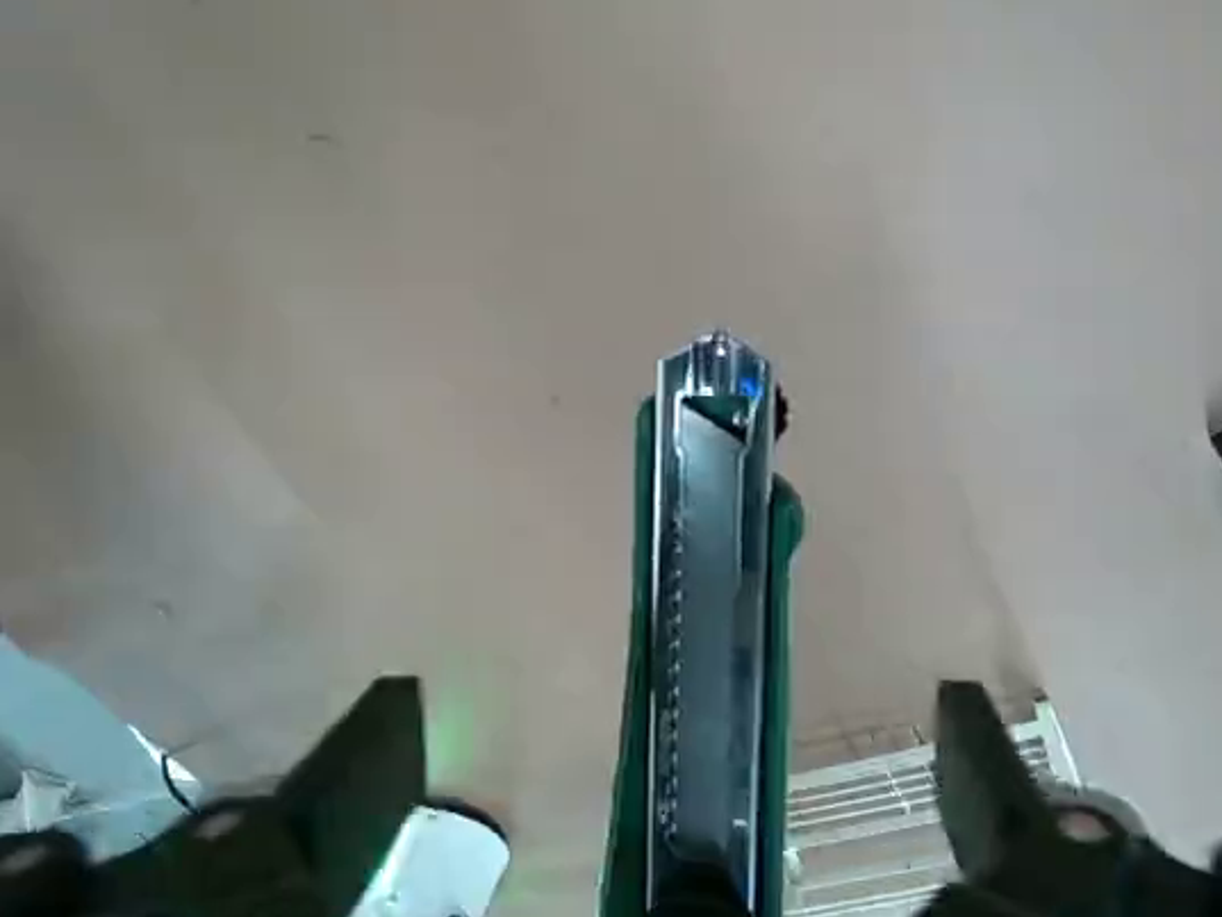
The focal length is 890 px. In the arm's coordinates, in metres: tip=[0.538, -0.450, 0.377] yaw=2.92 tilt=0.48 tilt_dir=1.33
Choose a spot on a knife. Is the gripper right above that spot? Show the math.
Knife: at (711, 626)
Going straight down, the gripper lands at: (690, 627)
Offset right in the image ~ 0.004 m
Offset up in the image ~ 0.000 m
Image right, in the arm's axes = (cos(yaw), sin(yaw)) = (cos(2.92), sin(2.92)) = (-0.976, 0.220)
Image up, in the arm's axes = (-sin(yaw), cos(yaw)) = (-0.220, -0.976)
Move = offset right * image right + offset up * image up = 0.004 * (-0.976, 0.220) + 0.000 * (-0.220, -0.976) = (-0.004, 0.001) m
Target = tip + move = (0.538, -0.450) + (-0.004, 0.001) = (0.534, -0.449) m
Distance to move = sqrt((-0.004)**2 + 0.001**2) = 0.004 m
Lined up (within 0.02 m)? 0.004 < 0.02, so yes
